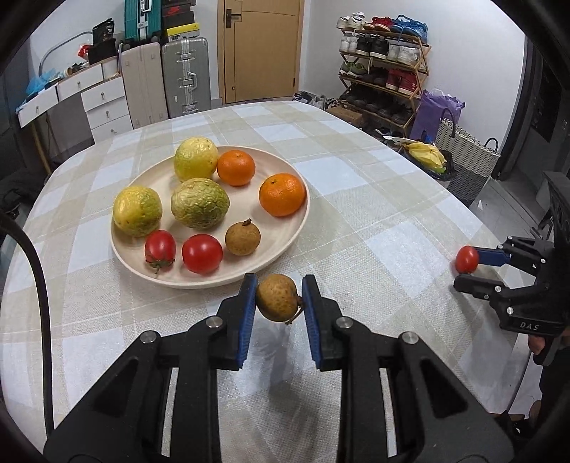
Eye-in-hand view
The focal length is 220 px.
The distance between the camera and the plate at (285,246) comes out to 182 millimetres.
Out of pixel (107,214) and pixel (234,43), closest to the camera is pixel (107,214).
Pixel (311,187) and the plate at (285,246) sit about 142 millimetres from each other.
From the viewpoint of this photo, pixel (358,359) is 57 millimetres away.
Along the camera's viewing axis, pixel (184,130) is 445 millimetres out.
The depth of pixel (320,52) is 2057 millimetres.
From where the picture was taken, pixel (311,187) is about 300 millimetres away.
